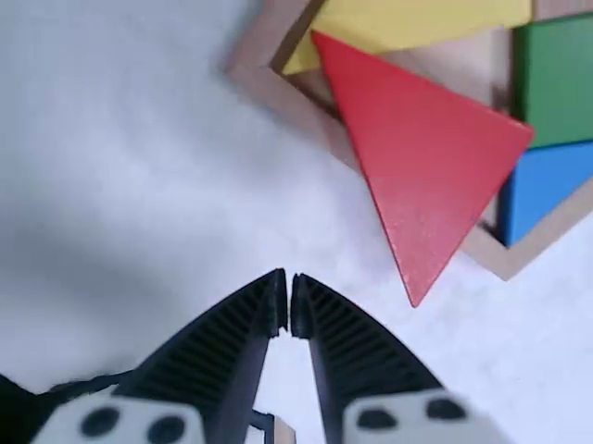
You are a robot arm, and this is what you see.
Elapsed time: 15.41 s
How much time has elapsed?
The elapsed time is 15.41 s.
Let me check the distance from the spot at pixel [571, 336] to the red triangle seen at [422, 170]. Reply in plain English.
distance from the spot at pixel [571, 336] to the red triangle seen at [422, 170] is roughly 102 millimetres
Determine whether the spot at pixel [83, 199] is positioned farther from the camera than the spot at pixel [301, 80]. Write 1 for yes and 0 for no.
1
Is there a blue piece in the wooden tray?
Yes, there is a blue piece in the tray.
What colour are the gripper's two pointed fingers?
The gripper's fingers are black.
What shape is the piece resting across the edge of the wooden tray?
It is a triangle.
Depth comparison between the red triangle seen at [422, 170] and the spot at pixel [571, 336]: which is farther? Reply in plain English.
Between the spot at pixel [571, 336] and the red triangle seen at [422, 170], the one that lies farther from the camera is the spot at pixel [571, 336].
